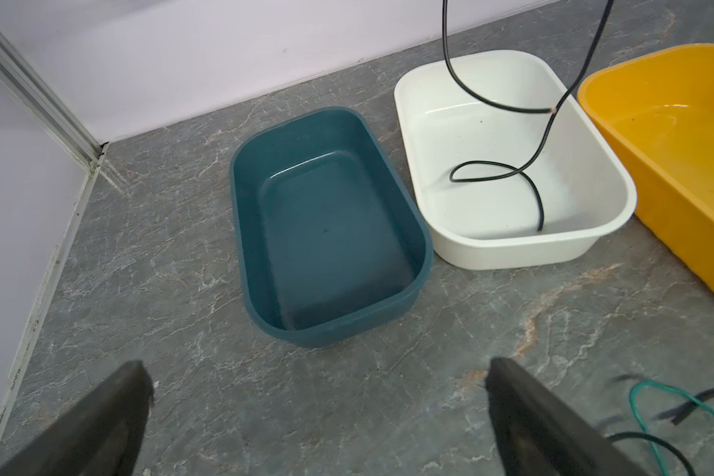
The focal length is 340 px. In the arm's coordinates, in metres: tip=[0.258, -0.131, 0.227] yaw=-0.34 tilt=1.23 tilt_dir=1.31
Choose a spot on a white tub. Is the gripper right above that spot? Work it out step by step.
White tub: pixel (481, 216)
Going straight down, the gripper lands at: (372, 473)
Gap right in the picture ≈ 0.137 m
Gap up in the picture ≈ 0.188 m
Picture right, in the arm's axes = (cos(yaw), sin(yaw)) = (cos(-0.34), sin(-0.34)) = (0.943, -0.333)
Picture up, in the arm's axes = (-sin(yaw), cos(yaw)) = (0.333, 0.943)
Move = gap right * picture right + gap up * picture up = 0.137 * (0.943, -0.333) + 0.188 * (0.333, 0.943) = (0.192, 0.132) m
New position = tip + move = (0.258, -0.131) + (0.192, 0.132) = (0.450, 0.001) m
Distance to move = sqrt(0.192^2 + 0.132^2) = 0.233 m
Lined up (within 0.02 m)? 0.233 >= 0.02, so no
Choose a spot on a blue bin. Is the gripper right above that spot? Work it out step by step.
Blue bin: pixel (329, 227)
Going straight down, the gripper lands at: (372, 473)
Gap right in the picture ≈ -0.021 m
Gap up in the picture ≈ 0.205 m
Picture right, in the arm's axes = (cos(yaw), sin(yaw)) = (cos(-0.34), sin(-0.34)) = (0.943, -0.333)
Picture up, in the arm's axes = (-sin(yaw), cos(yaw)) = (0.333, 0.943)
Move = gap right * picture right + gap up * picture up = -0.021 * (0.943, -0.333) + 0.205 * (0.333, 0.943) = (0.048, 0.200) m
New position = tip + move = (0.258, -0.131) + (0.048, 0.200) = (0.306, 0.069) m
Distance to move = sqrt(0.048^2 + 0.200^2) = 0.206 m
Lined up (within 0.02 m)? 0.206 >= 0.02, so no
